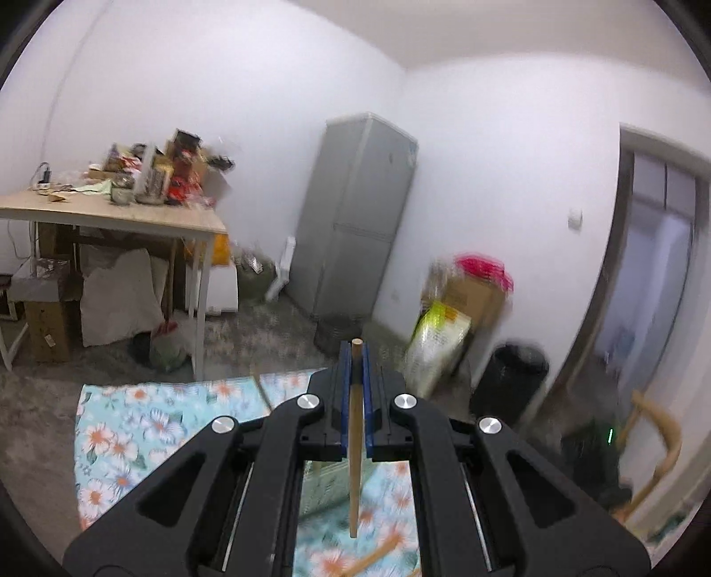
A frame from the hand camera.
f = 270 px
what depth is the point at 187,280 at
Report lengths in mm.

About 1502 millimeters

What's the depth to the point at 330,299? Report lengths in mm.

About 2114 millimeters

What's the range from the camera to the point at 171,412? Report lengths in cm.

About 32.3 centimeters

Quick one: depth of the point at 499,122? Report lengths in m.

About 1.646 meters

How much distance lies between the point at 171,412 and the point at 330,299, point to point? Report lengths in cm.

About 179.4 centimeters

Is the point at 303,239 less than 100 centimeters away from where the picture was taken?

No

